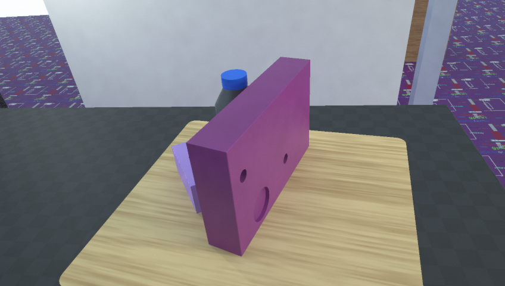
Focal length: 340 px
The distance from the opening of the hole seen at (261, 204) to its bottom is 0.4 cm.
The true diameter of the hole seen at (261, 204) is 3.7 cm.
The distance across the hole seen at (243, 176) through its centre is 1.2 cm.
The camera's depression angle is 34 deg.
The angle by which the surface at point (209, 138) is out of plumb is 90 deg.
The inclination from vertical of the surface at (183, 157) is 90 deg.
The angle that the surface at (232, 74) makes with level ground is 0 deg.
